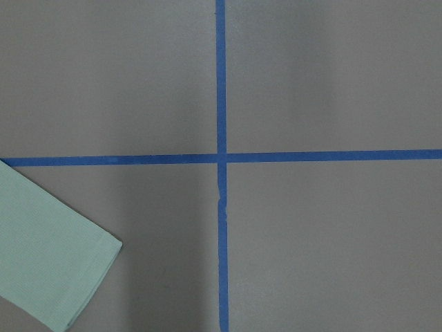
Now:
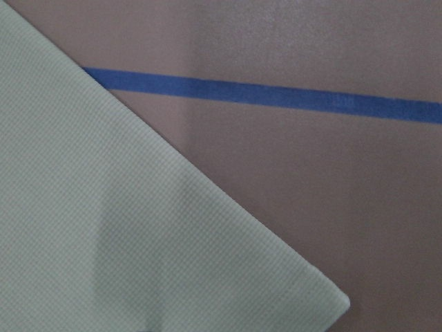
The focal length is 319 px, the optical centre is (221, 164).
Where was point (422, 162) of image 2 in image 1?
[147, 181]
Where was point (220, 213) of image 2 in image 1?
[67, 214]
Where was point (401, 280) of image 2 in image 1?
[144, 232]
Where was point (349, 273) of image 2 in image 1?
[123, 232]
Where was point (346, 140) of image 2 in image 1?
[115, 175]
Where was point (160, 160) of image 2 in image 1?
[39, 195]
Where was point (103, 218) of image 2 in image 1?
[18, 223]
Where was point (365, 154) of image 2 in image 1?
[124, 181]
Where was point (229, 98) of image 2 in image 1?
[64, 164]
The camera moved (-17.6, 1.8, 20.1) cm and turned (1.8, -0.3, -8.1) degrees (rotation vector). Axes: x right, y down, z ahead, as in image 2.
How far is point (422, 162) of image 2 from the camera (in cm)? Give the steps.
Same point in image 1: (147, 181)
Lens distortion: small
Corrected for the turn = (147, 181) rotated by (-1.8, 0.3, 8.1) degrees = (146, 181)
Disparity in x = 146 − 422 = -276 px
Pixels from centre = 146 − 221 = -75 px
Depth = (focal length × move right − pixels from centre × move ahead) ÷ disparity = (319 × (-17.6) − (-75) × 20.1) ÷ (-276) = (-5614.4 − (-1507.5)) ÷ (-276) = -4106.9 ÷ (-276) = 14.9 cm
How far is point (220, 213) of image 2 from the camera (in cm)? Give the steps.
Same point in image 1: (67, 214)
Lens distortion: small
Corrected for the turn = (67, 214) rotated by (-1.8, 0.3, 8.1) degrees = (62, 202)
Disparity in x = 62 − 220 = -158 px
Pixels from centre = 62 − 221 = -159 px
Depth = (focal length × move right − pixels from centre × move ahead) ÷ disparity = (319 × (-17.6) − (-159) × 20.1) ÷ (-158) = (-5614.4 − (-3195.9)) ÷ (-158) = -2418.5 ÷ (-158) = 15.3 cm
